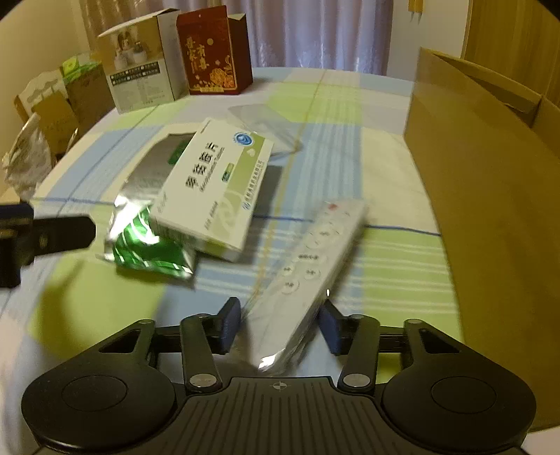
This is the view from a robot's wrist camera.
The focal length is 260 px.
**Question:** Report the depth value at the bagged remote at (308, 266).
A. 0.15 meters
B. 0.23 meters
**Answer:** A

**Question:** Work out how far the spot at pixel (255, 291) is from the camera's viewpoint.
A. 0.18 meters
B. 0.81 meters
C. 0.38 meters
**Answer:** A

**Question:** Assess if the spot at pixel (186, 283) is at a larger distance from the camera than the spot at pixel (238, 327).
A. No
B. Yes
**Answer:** B

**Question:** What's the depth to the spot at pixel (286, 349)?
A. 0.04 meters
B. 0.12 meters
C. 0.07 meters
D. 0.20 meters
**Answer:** B

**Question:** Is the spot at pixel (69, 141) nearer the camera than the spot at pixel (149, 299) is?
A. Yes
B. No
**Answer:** B

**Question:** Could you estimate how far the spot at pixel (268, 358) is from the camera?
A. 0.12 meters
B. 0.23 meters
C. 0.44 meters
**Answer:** A

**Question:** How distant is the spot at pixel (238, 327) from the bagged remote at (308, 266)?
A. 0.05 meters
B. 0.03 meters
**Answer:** A

